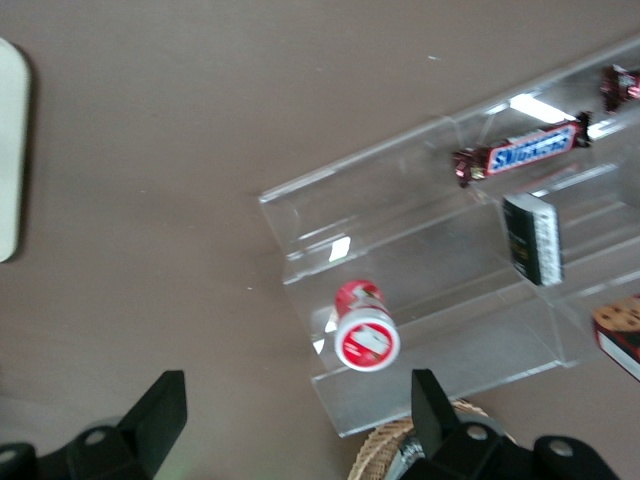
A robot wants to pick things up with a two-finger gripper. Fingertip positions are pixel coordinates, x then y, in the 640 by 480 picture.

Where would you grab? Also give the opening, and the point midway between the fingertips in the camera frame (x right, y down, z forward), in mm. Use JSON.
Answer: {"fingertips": [[508, 124], [516, 169]], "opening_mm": 51, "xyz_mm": [208, -103, 424]}

